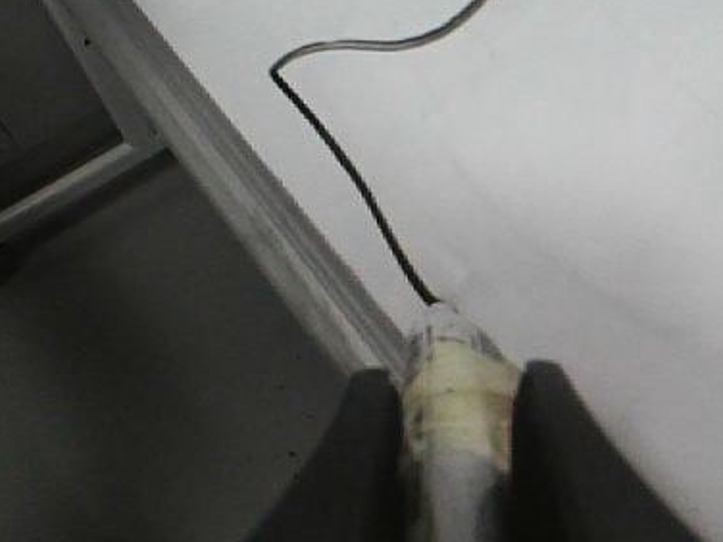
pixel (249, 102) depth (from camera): 24.3cm
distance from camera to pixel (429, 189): 20.8cm
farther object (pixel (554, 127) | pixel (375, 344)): pixel (375, 344)
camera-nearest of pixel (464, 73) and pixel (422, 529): pixel (422, 529)
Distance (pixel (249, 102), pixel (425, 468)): 15.6cm
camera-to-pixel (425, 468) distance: 10.6cm
